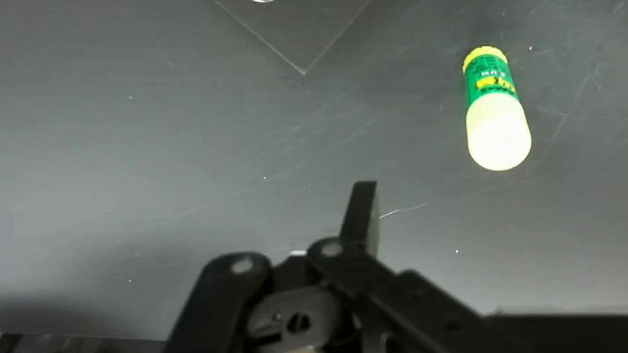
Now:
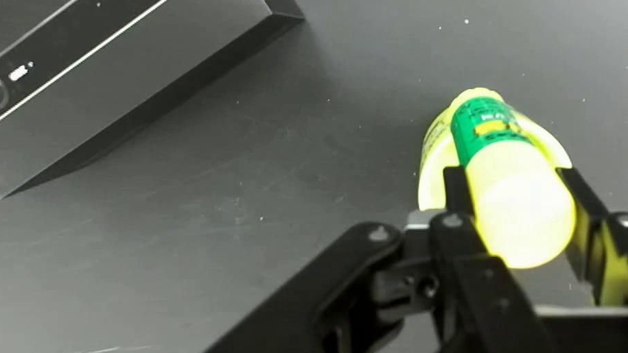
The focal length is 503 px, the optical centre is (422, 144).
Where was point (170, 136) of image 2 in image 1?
out of view
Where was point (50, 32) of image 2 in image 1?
out of view
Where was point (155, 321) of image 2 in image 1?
[430, 180]
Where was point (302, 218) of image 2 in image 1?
[576, 39]
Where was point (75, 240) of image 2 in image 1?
[337, 116]
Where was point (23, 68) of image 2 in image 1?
out of view
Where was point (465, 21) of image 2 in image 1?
out of view
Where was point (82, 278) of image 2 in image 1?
[352, 152]
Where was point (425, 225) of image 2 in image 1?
on the gripper
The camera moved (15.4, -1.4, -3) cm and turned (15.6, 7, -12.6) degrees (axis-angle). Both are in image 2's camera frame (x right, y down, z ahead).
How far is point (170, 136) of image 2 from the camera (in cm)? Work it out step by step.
Same point in image 1: out of view, so can't triangulate
Estimated depth ~ 36.8 cm
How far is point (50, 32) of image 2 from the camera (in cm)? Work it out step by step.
Same point in image 1: out of view, so can't triangulate
Estimated depth ~ 27.7 cm
